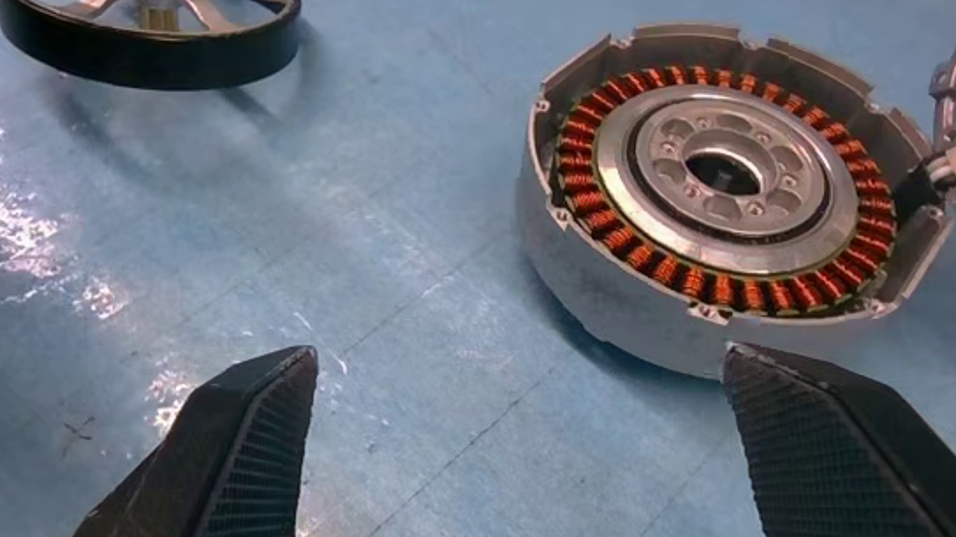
To grasp the round silver-grey motor housing near (x=764, y=220), the gripper must open about 3 inches.
